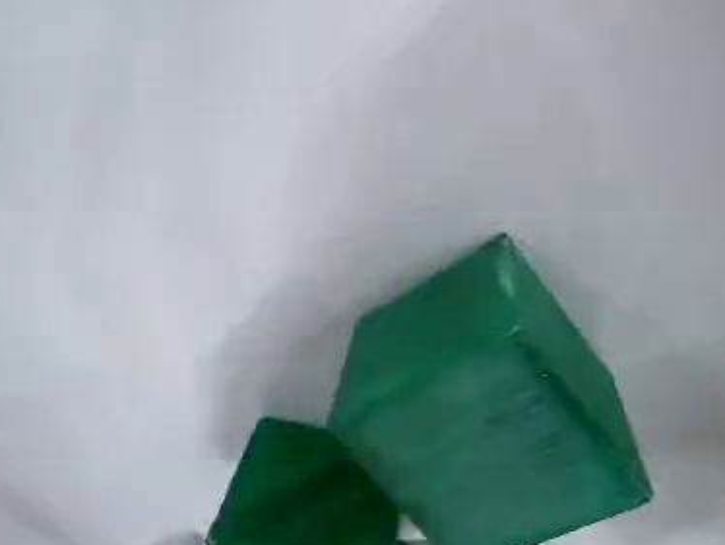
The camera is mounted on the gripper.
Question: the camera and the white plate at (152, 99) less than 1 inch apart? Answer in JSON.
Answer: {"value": false}

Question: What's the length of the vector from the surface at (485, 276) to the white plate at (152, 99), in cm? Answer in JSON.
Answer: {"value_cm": 4.9}

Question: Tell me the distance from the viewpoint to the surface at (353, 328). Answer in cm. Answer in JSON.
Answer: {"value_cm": 9.7}

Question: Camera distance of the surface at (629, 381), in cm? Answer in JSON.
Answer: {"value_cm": 9.8}

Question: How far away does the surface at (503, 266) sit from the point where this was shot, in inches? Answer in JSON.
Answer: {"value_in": 3.3}

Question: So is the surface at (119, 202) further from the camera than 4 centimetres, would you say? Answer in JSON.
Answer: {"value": true}

